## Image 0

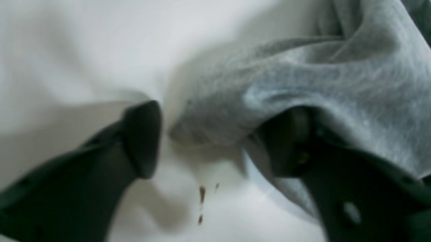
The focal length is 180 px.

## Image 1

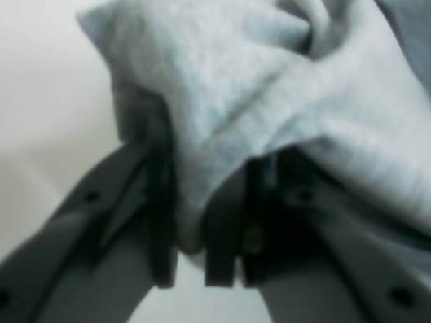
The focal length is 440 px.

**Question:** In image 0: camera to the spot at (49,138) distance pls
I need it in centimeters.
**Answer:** Estimated at 11 cm.

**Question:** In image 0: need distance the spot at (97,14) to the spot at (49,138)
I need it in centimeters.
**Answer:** Around 8 cm, point to point.

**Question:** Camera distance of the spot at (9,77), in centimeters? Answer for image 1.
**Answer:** Roughly 28 cm from the viewpoint.

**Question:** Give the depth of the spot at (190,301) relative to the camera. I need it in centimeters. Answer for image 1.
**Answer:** It's 23 cm away.

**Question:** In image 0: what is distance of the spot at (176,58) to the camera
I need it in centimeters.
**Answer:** The camera is 12 cm from the spot at (176,58).

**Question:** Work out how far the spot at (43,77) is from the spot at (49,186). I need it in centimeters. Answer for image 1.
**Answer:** They're about 7 cm apart.

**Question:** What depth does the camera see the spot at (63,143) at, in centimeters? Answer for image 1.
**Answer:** Roughly 26 cm.

